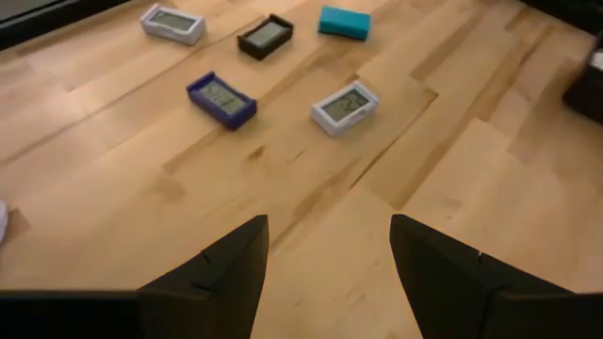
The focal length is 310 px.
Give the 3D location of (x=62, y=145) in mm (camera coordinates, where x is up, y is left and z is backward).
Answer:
(23, 208, -260)

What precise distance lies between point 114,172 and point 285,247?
0.506 feet

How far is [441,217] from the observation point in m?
0.259

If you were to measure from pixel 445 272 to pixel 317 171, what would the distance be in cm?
20.0

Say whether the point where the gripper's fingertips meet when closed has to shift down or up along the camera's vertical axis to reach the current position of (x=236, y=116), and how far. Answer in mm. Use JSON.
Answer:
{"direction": "up", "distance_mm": 70}

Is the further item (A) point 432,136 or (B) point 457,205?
(A) point 432,136

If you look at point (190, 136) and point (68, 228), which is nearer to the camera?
point (68, 228)

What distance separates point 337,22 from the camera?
1.194ft

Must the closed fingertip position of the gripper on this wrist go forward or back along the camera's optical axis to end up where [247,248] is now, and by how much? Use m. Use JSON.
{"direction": "back", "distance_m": 0.032}

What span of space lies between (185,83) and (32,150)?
0.141 m

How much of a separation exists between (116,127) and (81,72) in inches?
3.38

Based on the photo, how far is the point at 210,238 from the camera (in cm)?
23.0

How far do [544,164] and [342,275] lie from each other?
238mm

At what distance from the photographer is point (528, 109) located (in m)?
0.339

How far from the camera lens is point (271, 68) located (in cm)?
33.4

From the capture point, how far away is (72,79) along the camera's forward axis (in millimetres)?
298

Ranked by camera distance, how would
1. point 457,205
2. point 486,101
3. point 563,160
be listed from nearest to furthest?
point 457,205
point 563,160
point 486,101

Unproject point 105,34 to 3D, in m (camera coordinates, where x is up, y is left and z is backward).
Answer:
(0.155, 0.221, -0.338)

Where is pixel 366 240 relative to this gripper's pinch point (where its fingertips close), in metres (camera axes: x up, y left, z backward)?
(-0.035, -0.039, -0.132)

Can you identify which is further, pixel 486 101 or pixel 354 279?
pixel 486 101

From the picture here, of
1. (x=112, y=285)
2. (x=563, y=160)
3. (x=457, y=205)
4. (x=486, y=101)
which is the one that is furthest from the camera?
(x=486, y=101)

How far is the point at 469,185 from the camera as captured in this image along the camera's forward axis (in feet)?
0.915

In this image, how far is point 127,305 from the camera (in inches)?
1.36

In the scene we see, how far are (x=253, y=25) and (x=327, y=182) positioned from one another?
0.751ft

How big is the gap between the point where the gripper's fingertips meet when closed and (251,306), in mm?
40

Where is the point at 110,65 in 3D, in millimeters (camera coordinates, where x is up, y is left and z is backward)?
(111, 200, -313)

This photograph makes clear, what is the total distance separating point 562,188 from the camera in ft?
0.941
